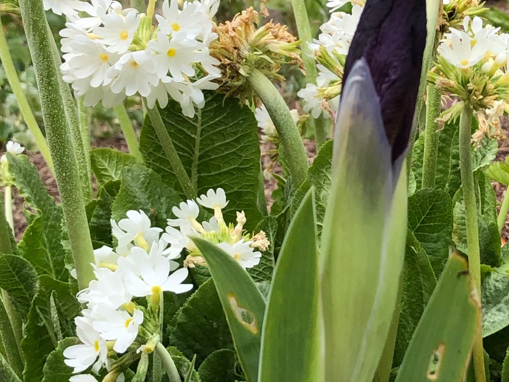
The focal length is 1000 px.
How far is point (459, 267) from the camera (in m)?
0.317
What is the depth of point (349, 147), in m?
0.306
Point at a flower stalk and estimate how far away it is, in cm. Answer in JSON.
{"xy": [34, 16], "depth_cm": 33.8}
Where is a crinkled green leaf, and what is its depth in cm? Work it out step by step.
Location: (213, 152)
Edge pixels: (161, 113), (266, 207)
Span in pixels = sqrt((266 - 161)**2 + (207 - 113)**2) = 141 px
Physical span ~ 6.5 cm
Depth = focal length * physical span / span in pixels = 1000 * 6.5 / 141 = 46.1 cm
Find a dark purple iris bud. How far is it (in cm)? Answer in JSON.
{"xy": [395, 36], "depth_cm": 30.2}
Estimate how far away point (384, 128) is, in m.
0.305
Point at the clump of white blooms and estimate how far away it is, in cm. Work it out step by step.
Location: (141, 52)
Edge pixels: (63, 52), (217, 61)
Span in pixels = sqrt((217 - 63)**2 + (61 - 52)**2) = 154 px
Physical span ~ 5.8 cm
Depth = focal length * physical span / span in pixels = 1000 * 5.8 / 154 = 37.7 cm
